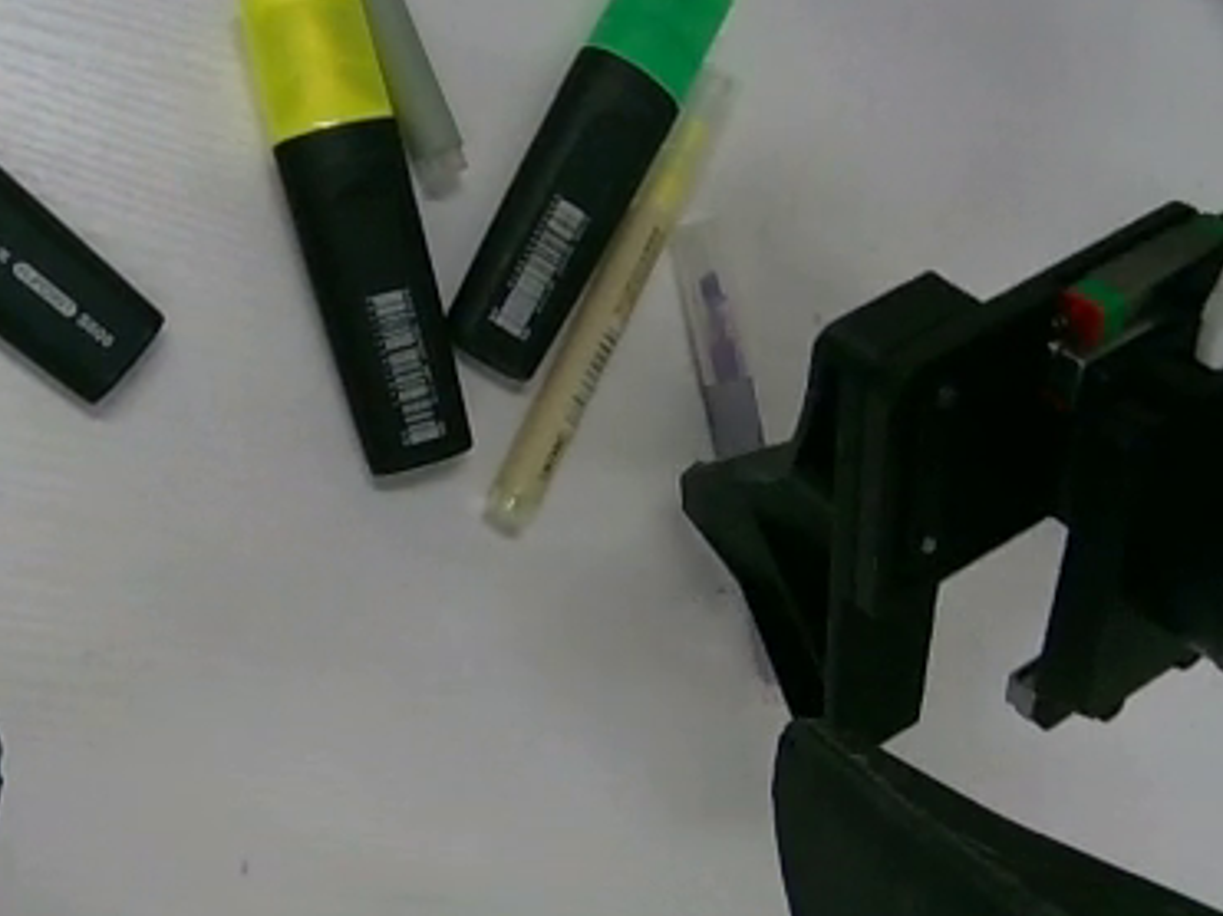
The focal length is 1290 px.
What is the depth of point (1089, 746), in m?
0.354
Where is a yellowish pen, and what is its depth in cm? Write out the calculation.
Location: (558, 406)
Opposite edges: (499, 528), (724, 73)
Size in pixels = √((724 − 499)² + (528 − 73)²) = 508 px
Real size ≈ 12.3 cm
Depth = focal length × real size / size in pixels = 1290 × 12.3 / 508 = 31.2 cm
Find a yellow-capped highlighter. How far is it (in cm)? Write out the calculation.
Location: (331, 126)
Opposite edges: (301, 237), (412, 205)
Size in pixels = √((412 − 301)² + (237 − 205)²) = 116 px
Real size ≈ 2.4 cm
Depth = focal length × real size / size in pixels = 1290 × 2.4 / 116 = 26.7 cm
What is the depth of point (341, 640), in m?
0.284
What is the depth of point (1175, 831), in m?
0.365
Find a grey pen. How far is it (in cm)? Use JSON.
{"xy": [443, 156], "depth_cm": 28.2}
